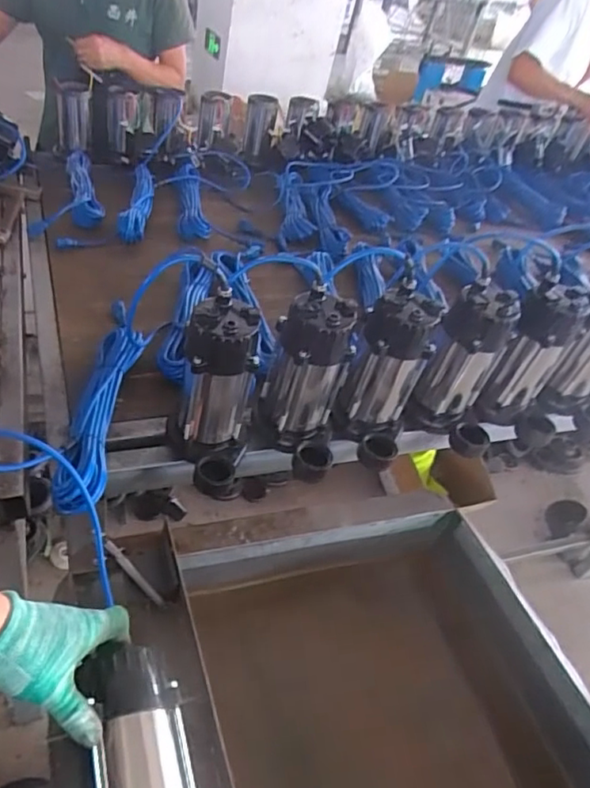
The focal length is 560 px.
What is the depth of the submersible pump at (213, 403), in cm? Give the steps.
Opposite edges: (231, 288), (195, 484)
True span ≈ 26.6 cm
Span in pixels = √((231 - 195)² + (484 - 288)²) = 199 px
Depth = focal length · true span / span in pixels = 560 · 26.6 / 199 = 74.9 cm
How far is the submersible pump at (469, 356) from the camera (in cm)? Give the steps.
Opposite edges: (497, 286), (425, 430)
True span ≈ 25.0 cm
Span in pixels = √((497 - 425)² + (430 - 286)²) = 161 px
Depth = focal length · true span / span in pixels = 560 · 25.0 / 161 = 87.0 cm
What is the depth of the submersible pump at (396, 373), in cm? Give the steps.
Opposite edges: (420, 292), (358, 460)
True span ≈ 25.8 cm
Span in pixels = √((420 - 358)² + (460 - 292)²) = 179 px
Depth = focal length · true span / span in pixels = 560 · 25.8 / 179 = 80.7 cm
